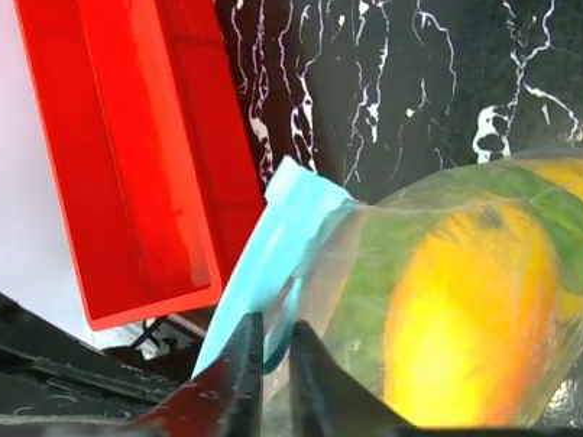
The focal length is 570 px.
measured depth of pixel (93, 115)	27.5 inches
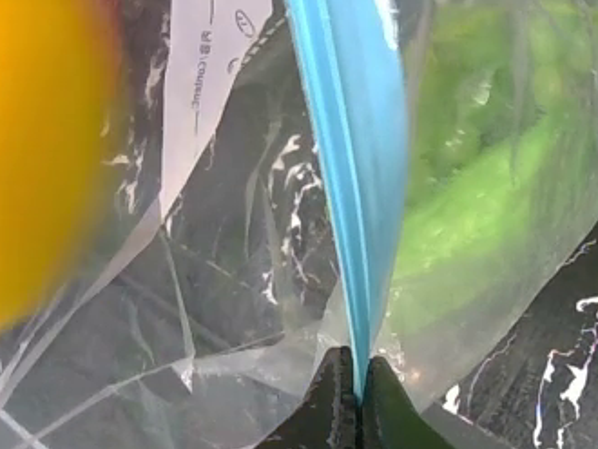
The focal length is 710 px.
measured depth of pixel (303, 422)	4.1 inches
